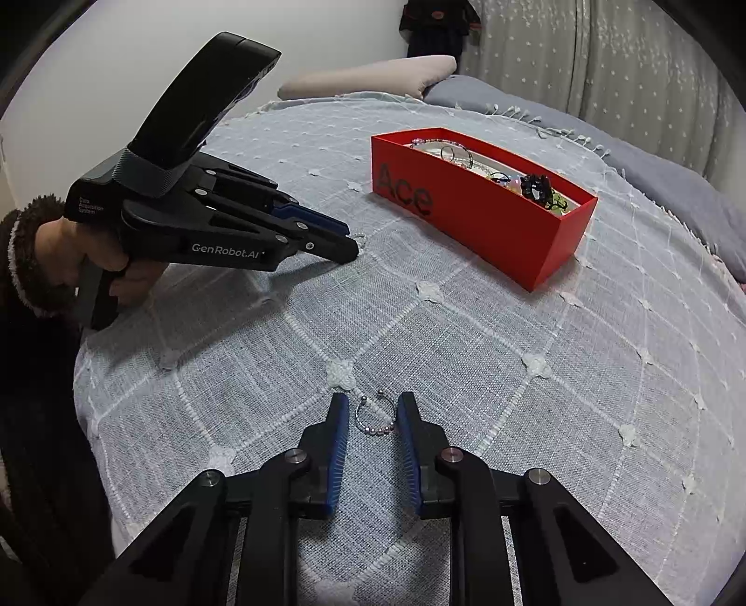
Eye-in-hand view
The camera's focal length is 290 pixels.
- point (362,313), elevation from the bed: 0.0 centimetres
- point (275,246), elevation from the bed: 3.9 centimetres
